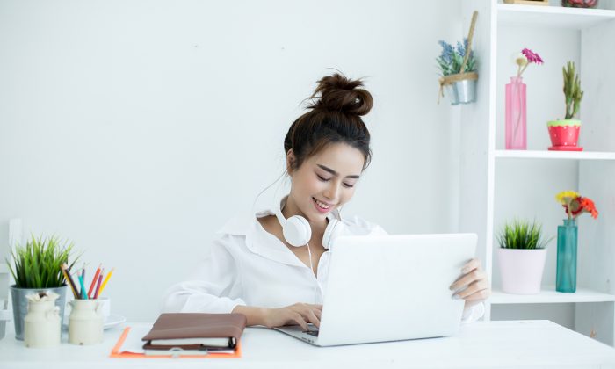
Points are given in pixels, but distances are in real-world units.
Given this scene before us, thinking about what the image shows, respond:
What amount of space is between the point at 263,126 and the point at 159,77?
449 millimetres

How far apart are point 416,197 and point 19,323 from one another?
6.00 ft

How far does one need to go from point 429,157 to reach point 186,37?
111 cm

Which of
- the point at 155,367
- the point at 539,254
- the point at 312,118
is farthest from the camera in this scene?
the point at 539,254

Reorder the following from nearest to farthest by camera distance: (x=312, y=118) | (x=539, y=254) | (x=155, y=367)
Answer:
(x=155, y=367) < (x=312, y=118) < (x=539, y=254)

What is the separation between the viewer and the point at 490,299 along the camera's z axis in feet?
8.48

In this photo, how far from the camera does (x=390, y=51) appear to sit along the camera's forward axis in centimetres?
283

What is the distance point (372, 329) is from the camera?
4.54 ft

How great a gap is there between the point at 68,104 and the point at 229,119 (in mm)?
614

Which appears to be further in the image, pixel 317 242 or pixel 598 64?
pixel 598 64

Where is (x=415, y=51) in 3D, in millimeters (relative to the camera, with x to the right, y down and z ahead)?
(451, -558, 2844)

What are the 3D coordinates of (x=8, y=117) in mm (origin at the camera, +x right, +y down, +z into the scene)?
(-1122, -252, 2545)

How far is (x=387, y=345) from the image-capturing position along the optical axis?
139 centimetres

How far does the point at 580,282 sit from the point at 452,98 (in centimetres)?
102

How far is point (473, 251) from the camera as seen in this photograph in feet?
4.67

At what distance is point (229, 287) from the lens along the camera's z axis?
2016mm

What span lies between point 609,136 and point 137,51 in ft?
6.31

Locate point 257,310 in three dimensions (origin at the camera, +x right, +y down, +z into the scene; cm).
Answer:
(-12, 30, 160)

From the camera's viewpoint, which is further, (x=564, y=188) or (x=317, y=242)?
(x=564, y=188)

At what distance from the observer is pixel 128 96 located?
2.63 m

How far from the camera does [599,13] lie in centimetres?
271

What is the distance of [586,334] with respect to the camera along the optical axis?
2.92m

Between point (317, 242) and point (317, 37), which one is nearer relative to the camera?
point (317, 242)
